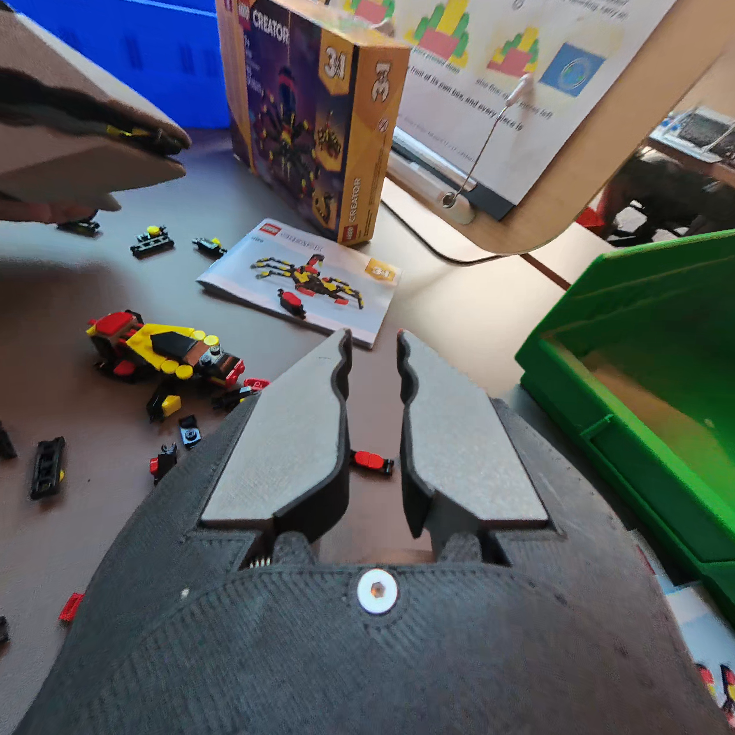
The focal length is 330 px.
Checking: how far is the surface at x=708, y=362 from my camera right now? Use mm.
313 mm
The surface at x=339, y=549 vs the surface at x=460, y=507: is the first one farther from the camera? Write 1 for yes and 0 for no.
1
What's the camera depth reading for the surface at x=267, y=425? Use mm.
86 mm
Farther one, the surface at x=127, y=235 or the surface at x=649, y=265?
The surface at x=127, y=235
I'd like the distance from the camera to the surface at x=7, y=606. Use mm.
125 mm
